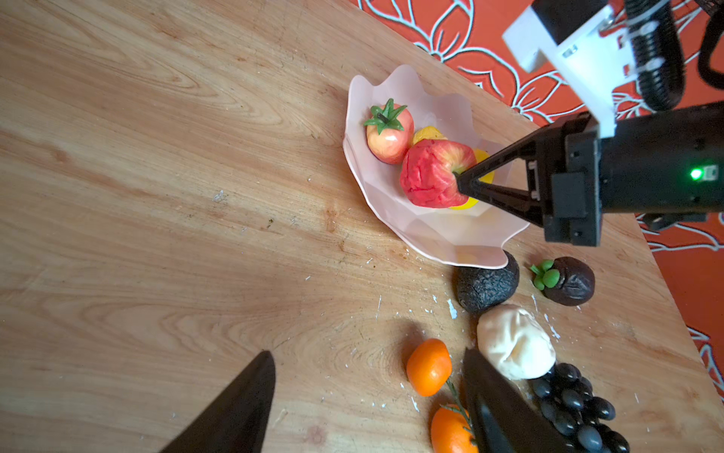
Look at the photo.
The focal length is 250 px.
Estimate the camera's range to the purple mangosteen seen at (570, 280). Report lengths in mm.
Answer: About 325 mm.
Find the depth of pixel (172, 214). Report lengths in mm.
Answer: About 204 mm.
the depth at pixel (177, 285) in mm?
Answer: About 187 mm.
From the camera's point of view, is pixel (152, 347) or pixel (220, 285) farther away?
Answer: Pixel (220, 285).
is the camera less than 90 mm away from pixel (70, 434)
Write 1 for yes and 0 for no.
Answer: 0
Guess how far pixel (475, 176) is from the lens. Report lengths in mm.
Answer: About 233 mm.
